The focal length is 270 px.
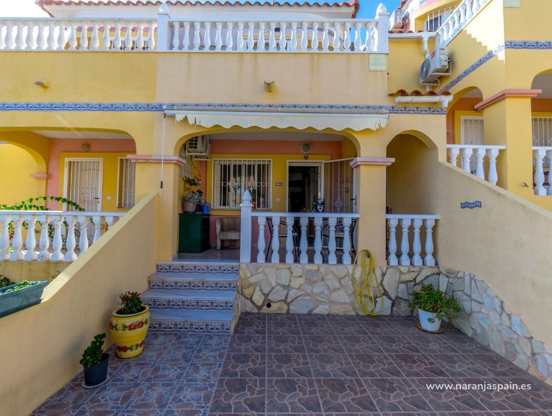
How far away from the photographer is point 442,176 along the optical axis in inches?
254

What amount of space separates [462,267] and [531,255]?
1.60m

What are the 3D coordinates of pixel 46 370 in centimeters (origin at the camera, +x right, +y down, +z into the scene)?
(-290, 206, 335)

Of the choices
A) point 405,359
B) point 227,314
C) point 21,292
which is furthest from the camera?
point 227,314

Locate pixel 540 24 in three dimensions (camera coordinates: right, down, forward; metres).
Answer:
(6.91, -4.78, 6.93)

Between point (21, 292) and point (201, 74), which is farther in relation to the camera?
point (201, 74)

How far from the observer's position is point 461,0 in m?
11.1

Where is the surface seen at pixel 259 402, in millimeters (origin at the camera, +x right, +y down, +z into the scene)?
(-216, 2515, 3428)

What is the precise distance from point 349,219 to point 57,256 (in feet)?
22.1

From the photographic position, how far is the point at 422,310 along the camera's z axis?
558cm

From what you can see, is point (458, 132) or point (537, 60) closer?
point (537, 60)

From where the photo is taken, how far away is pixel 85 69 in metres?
6.79

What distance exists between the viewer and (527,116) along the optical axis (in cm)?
691

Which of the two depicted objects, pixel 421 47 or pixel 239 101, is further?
pixel 421 47

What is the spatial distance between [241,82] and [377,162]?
4.00 meters

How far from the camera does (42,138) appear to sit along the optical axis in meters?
9.80

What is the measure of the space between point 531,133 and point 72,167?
1491 cm

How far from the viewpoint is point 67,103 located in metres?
6.73

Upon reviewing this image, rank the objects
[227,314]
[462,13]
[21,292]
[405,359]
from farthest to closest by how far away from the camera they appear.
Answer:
[462,13] → [227,314] → [405,359] → [21,292]

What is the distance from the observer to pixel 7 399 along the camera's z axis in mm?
2859

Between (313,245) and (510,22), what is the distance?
27.2 feet

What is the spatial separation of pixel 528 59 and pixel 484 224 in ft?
16.9

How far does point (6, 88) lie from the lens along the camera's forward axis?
6793 mm
